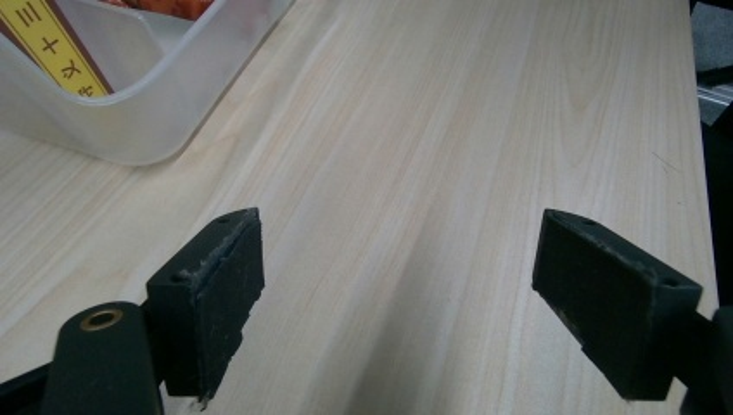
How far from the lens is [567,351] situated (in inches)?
5.86

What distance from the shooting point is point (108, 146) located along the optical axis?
15.8 cm

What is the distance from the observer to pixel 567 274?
86mm

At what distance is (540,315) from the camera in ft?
0.510

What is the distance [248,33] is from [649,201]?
227 mm

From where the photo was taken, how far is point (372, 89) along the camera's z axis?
21.5cm

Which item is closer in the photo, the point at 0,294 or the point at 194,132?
the point at 0,294

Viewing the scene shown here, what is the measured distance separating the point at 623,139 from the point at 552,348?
5.12 inches

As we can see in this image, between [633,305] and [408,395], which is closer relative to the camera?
[633,305]

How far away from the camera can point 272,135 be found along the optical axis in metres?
0.194

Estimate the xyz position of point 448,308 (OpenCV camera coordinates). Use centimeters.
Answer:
(3.4, 4.2, 15.5)

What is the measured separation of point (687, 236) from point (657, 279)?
0.502ft

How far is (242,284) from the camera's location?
0.079m

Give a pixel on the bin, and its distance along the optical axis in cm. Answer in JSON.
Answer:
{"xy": [130, 111], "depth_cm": 14.2}

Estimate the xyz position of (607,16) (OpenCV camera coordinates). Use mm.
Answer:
(171, -136, 265)

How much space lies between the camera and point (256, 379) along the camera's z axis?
0.138 meters

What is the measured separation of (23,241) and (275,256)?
10.8 cm

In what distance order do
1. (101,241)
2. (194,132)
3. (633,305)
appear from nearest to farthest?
(633,305), (101,241), (194,132)
